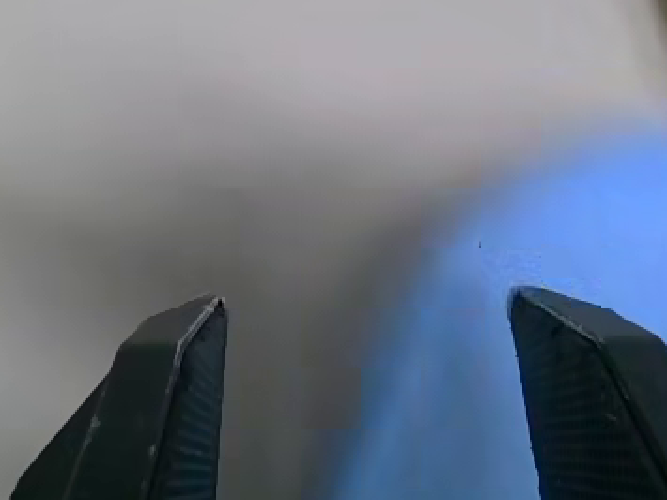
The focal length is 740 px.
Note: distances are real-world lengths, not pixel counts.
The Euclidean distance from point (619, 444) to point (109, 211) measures 10.0 cm.
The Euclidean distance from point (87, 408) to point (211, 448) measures 1.8 cm.
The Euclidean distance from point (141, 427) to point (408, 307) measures 7.3 cm.
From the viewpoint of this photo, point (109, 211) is 13.8 cm away.
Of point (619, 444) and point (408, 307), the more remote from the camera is point (408, 307).
